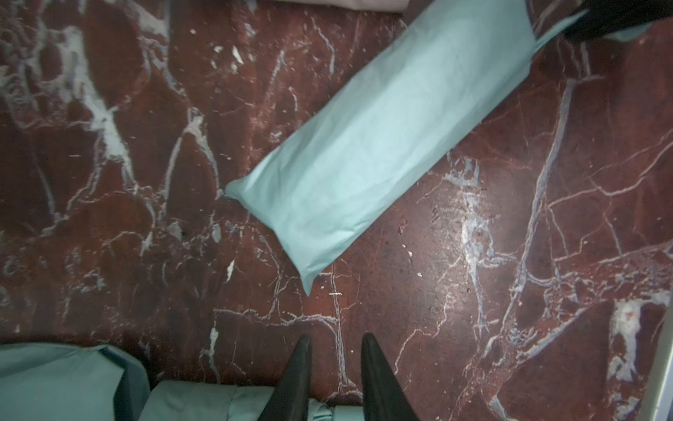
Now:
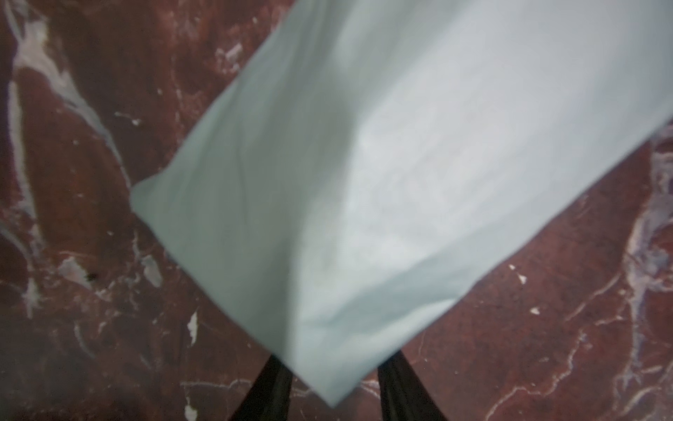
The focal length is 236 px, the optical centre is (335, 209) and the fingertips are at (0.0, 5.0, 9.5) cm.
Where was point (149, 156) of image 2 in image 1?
[231, 174]
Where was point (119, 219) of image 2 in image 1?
[207, 203]
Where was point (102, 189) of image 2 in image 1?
[204, 187]
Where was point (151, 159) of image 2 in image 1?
[231, 175]
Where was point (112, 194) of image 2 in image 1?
[208, 190]
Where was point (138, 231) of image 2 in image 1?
[215, 210]
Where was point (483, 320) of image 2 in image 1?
[392, 278]
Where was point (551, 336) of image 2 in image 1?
[431, 292]
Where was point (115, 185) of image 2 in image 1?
[210, 186]
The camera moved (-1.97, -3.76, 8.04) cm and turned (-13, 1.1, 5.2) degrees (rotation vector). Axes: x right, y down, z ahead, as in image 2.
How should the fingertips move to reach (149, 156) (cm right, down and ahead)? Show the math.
In image 1: (231, 174)
Lens distortion: small
Without the rotation = (231, 174) rotated by (13, -1.1, -5.2) degrees = (214, 127)
Shift in x = 214 − 149 = 65 px
Pixels from centre = 214 − 335 = -121 px
Depth = (focal length × move right − pixels from centre × move ahead) / shift = (236 × (-1.97) − (-121) × 8.04) / 65 = (-464.92 − (-972.84)) / 65 = 507.92 / 65 = 7.8 cm
Right of the camera ≈ -6.2 cm
Down from the camera ≈ -1.6 cm
From the fingertips = (right, down, depth) − fingertips = (-6.2, -1.6, 7.8) − (0.0, 5.0, 9.5) = (-6.2, -6.6, -1.7) cm
Between the fingers? no
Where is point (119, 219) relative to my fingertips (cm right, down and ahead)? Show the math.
In image 1: (207, 203)
Lens distortion: small
Without the rotation = (207, 203) rotated by (13, -1.1, -5.2) degrees = (195, 160)
Shift in x = 195 − 119 = 76 px
Pixels from centre = 195 − 335 = -140 px
Depth = (focal length × move right − pixels from centre × move ahead) / shift = (236 × (-1.97) − (-140) × 8.04) / 76 = (-464.92 − (-1125.6)) / 76 = 660.68 / 76 = 8.7 cm
Right of the camera = (x − centre x) × depth / focal length = (119 − 335) × 8.7 / 236 = -8.0 cm
Down from the camera = (y − centre y) × depth / focal length = (219 − 209) × 8.7 / 236 = 0.4 cm
From the fingertips = (right, down, depth) − fingertips = (-8.0, 0.4, 8.7) − (0.0, 5.0, 9.5) = (-8.0, -4.6, -0.8) cm
Between the fingers? no
